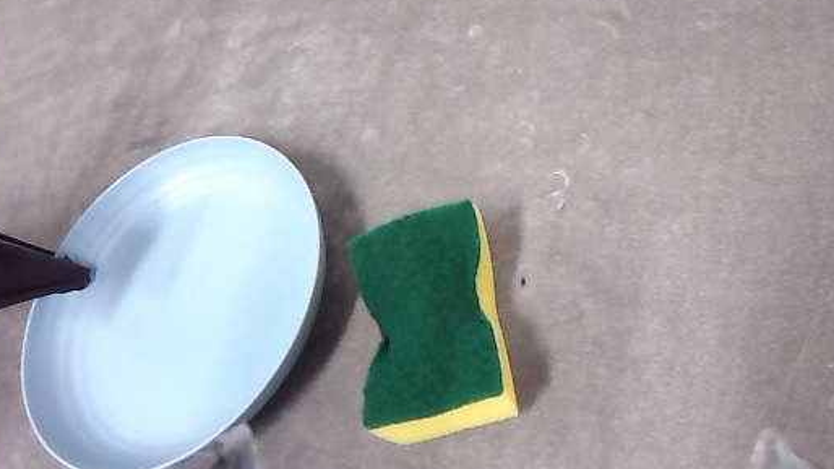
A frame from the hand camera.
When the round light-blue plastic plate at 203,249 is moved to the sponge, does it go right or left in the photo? Right
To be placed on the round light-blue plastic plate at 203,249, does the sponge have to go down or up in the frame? Up
